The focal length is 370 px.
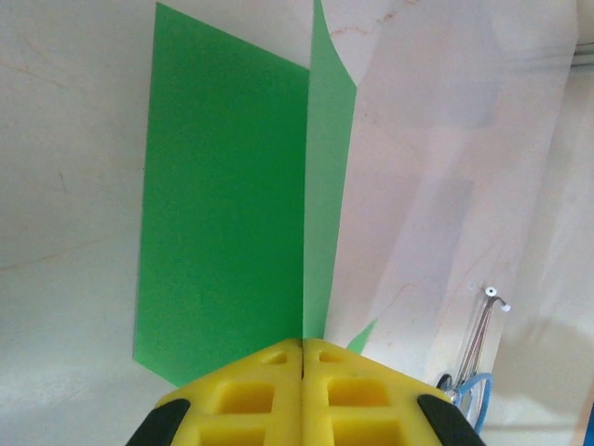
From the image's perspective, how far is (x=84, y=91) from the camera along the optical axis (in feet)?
0.29

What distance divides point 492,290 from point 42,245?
436 mm

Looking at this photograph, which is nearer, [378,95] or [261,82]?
[261,82]

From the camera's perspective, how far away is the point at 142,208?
0.343ft

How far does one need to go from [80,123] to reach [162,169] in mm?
24

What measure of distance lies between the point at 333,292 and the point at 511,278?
1.506 ft

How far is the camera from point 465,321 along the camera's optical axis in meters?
0.39

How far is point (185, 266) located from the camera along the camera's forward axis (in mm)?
116

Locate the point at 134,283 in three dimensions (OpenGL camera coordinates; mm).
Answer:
(-48, -18, -107)

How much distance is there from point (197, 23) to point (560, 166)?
70.0cm

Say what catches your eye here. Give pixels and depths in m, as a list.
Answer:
- paper [223,213]: 0.122 m

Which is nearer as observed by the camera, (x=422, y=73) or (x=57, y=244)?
(x=57, y=244)

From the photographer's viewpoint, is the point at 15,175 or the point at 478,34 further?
the point at 478,34

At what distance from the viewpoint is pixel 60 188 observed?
8.9 cm

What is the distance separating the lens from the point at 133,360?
0.367 feet

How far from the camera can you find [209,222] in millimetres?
119

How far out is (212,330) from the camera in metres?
0.13

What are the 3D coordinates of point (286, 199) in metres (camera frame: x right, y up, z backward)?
(-0.004, 0.009, -0.139)
